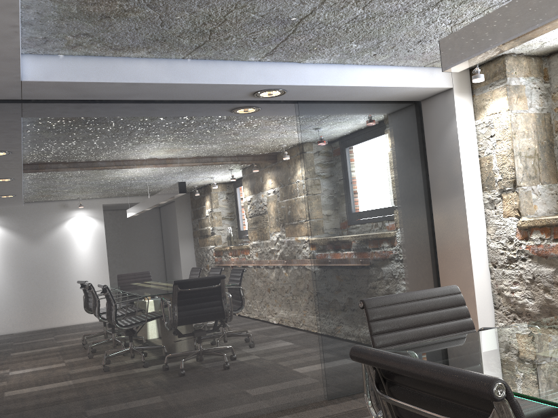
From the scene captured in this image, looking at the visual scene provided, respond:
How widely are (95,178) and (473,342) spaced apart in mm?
2430

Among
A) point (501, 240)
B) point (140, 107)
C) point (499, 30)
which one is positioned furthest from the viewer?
point (501, 240)

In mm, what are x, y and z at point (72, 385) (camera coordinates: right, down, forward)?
(-1157, 994, 3392)

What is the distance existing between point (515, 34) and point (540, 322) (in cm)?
101

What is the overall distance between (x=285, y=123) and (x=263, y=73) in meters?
0.55

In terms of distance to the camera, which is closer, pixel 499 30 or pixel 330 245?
pixel 499 30

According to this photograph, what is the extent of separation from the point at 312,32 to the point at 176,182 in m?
1.24

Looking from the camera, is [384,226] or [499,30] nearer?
[499,30]

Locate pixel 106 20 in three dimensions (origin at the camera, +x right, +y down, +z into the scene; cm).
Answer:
(-77, -84, 274)

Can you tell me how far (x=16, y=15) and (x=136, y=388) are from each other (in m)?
2.17

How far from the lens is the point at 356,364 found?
406 cm

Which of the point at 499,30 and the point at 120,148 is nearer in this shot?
the point at 499,30

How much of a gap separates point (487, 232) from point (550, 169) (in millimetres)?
580

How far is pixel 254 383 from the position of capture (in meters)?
3.80

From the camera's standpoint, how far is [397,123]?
436cm

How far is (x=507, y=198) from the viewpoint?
12.9 ft

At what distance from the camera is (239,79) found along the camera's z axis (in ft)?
11.5

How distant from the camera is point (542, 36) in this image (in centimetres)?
359

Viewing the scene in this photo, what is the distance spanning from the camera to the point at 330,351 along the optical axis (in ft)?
13.1

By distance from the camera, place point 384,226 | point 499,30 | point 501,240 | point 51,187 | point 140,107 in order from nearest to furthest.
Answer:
point 499,30
point 51,187
point 140,107
point 501,240
point 384,226

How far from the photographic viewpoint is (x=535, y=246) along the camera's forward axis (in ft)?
12.1

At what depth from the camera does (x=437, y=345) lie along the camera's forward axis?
192cm

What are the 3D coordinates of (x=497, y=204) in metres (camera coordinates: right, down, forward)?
(1.47, -0.03, 4.01)
